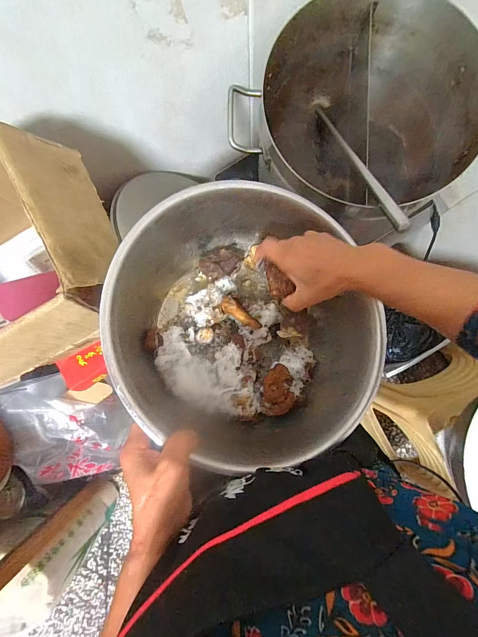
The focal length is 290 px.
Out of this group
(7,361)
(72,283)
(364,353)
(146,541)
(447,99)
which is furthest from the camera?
(447,99)

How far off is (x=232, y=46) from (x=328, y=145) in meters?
0.22

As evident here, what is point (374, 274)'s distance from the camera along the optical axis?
0.29 metres

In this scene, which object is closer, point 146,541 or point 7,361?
point 146,541

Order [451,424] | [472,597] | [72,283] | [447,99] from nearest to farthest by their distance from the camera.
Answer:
[472,597]
[72,283]
[447,99]
[451,424]

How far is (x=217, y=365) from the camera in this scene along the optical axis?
0.42 meters

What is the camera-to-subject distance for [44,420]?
741 mm

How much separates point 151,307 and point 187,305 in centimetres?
5.2

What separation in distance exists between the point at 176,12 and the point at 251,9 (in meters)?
0.11

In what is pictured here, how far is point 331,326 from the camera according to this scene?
455mm

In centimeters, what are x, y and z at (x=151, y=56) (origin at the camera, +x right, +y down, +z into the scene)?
(-11.8, -35.3, 40.5)

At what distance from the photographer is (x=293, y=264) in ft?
1.11

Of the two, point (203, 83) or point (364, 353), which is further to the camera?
point (203, 83)

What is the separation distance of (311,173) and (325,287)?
324mm

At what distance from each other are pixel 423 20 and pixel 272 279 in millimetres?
474

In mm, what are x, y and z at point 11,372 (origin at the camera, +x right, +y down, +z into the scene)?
(-281, 68, 367)

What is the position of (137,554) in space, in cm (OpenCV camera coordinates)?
(-8.6, 19.9, 24.3)

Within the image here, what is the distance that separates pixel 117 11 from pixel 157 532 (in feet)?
1.79

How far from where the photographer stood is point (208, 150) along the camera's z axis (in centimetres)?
65.0

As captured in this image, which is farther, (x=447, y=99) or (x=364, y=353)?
(x=447, y=99)

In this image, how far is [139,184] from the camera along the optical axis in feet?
2.07

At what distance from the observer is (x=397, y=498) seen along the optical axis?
0.583 ft

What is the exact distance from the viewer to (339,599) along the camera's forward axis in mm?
138
